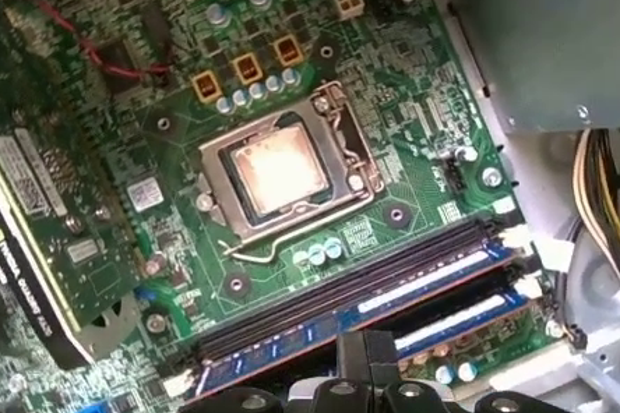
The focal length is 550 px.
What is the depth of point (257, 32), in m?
0.23
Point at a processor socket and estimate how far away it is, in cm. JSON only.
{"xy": [292, 170], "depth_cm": 23.0}
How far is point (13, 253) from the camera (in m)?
0.17
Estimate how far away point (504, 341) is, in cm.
24.2
